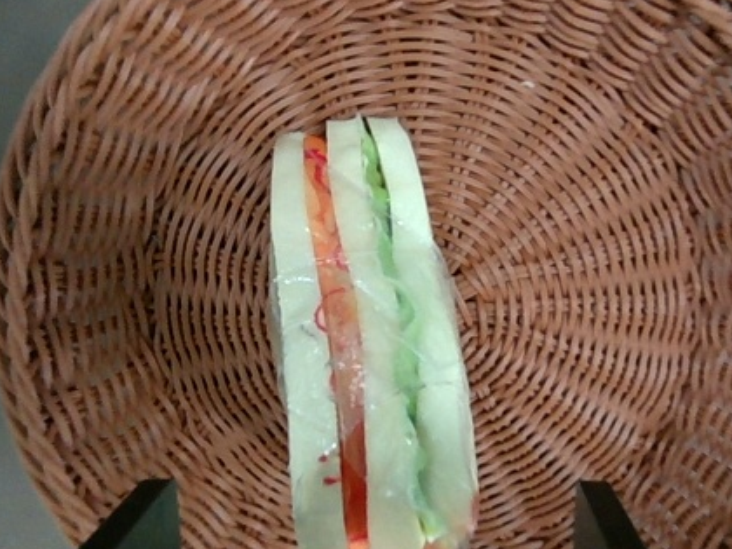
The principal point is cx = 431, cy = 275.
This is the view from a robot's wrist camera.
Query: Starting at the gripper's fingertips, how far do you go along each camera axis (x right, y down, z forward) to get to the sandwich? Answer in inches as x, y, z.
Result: (-0.1, -0.9, 0.6)
